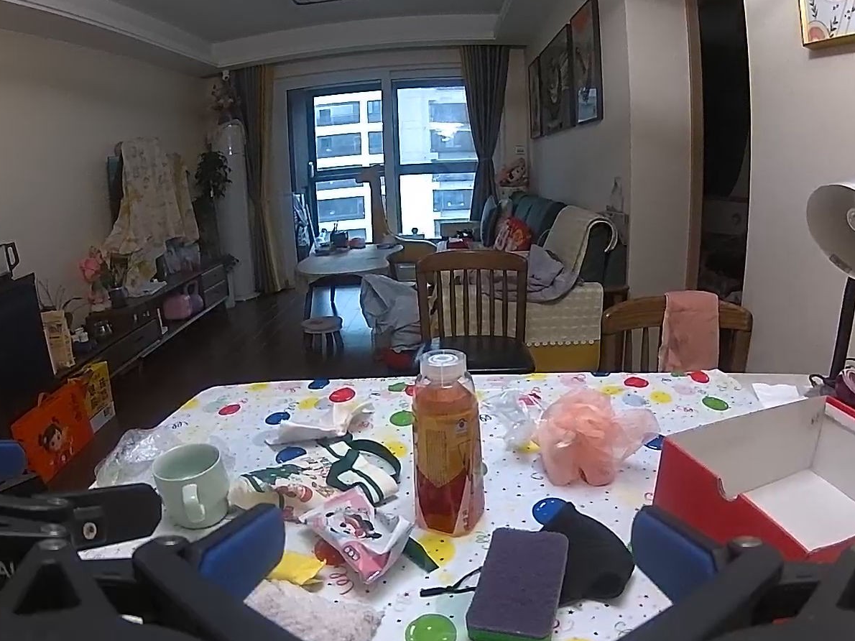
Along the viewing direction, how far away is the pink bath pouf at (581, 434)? 57.3 cm
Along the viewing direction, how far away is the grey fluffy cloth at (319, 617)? 40.2 cm
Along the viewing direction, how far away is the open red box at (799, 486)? 55.4 cm
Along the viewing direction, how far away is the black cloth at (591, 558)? 45.3 cm
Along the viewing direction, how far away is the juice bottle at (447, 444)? 49.3 cm
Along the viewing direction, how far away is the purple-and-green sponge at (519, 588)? 40.8 cm
